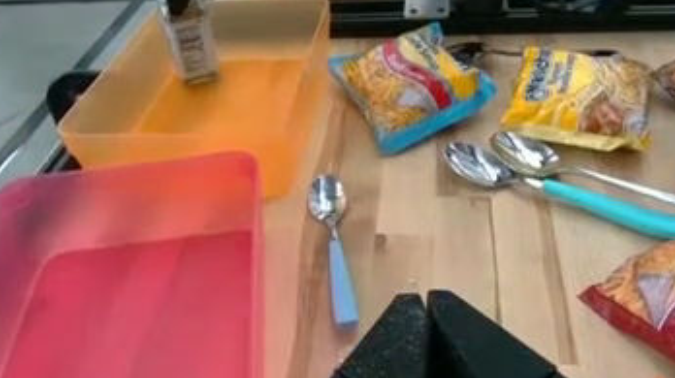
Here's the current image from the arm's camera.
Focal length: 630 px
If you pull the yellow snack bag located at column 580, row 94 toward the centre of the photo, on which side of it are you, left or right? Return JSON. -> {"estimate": "left"}
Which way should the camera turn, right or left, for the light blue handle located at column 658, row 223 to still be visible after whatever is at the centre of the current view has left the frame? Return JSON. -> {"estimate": "right"}
